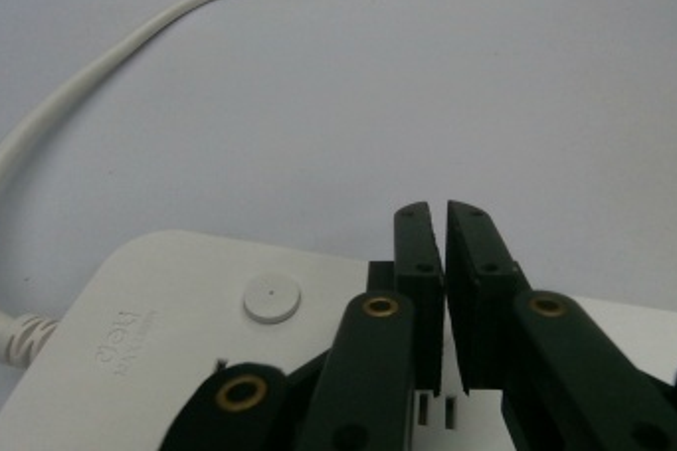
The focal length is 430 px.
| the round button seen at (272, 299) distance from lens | 11.1 centimeters |
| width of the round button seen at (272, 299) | 1.4 centimeters |
